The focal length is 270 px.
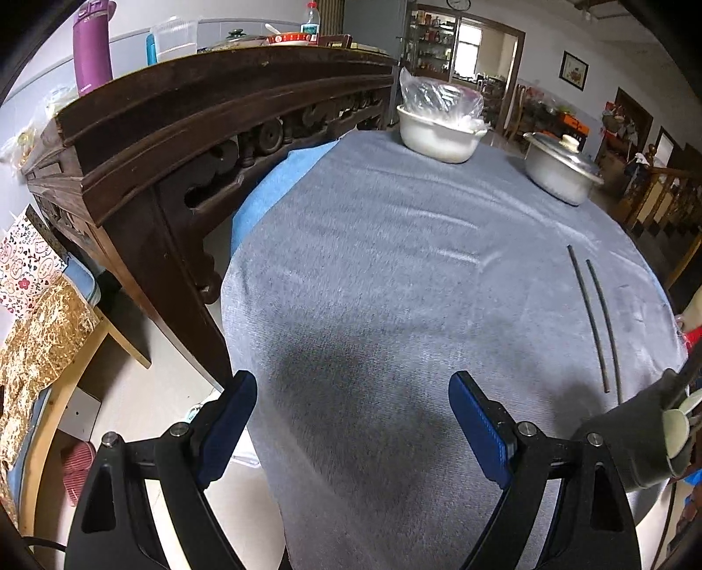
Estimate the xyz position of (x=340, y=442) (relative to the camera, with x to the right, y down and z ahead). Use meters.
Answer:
(-0.007, 0.089, 0.154)

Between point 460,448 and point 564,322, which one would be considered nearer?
point 460,448

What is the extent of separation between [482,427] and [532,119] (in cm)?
458.2

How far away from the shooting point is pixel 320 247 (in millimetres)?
260

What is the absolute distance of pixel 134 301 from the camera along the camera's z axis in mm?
242

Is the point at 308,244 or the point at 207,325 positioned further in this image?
the point at 207,325

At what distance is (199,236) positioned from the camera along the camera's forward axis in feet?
0.927

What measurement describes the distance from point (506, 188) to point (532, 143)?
6.57 inches

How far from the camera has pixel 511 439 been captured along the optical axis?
0.210ft

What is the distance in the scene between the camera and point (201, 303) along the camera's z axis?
1.059ft

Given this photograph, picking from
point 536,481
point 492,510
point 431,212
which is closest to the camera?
point 536,481

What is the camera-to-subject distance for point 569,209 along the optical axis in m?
0.407

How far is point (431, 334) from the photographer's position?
20.8 centimetres

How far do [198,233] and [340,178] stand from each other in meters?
0.205

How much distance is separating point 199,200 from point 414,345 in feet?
0.946

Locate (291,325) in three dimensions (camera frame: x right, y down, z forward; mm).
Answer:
(-45, 19, 203)

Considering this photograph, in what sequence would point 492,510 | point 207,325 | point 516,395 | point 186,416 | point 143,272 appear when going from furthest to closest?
1. point 186,416
2. point 207,325
3. point 143,272
4. point 516,395
5. point 492,510

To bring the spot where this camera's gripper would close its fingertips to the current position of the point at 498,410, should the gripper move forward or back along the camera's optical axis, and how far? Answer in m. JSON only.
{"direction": "back", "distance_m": 0.051}

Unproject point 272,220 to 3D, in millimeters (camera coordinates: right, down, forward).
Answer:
(-86, -89, 278)

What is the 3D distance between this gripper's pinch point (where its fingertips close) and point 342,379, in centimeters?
5.5

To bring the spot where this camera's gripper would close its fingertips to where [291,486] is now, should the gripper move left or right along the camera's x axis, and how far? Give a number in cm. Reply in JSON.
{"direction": "left", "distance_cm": 3.7}

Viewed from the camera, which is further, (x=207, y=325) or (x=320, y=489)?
(x=207, y=325)

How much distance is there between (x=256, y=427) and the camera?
160 millimetres

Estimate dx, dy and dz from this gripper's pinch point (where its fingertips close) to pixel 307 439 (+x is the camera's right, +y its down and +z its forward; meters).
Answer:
(-0.027, 0.053, 0.023)

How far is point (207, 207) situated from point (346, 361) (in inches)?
9.72

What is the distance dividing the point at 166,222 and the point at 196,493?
268 millimetres

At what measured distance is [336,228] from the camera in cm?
28.1
